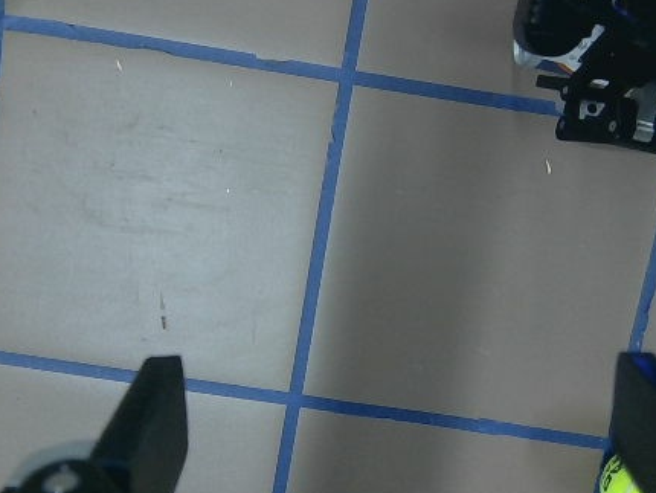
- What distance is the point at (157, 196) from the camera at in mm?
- 501 millimetres
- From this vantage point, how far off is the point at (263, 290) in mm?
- 516 millimetres
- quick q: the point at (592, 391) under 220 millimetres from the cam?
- No
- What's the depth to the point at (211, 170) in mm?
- 496 millimetres
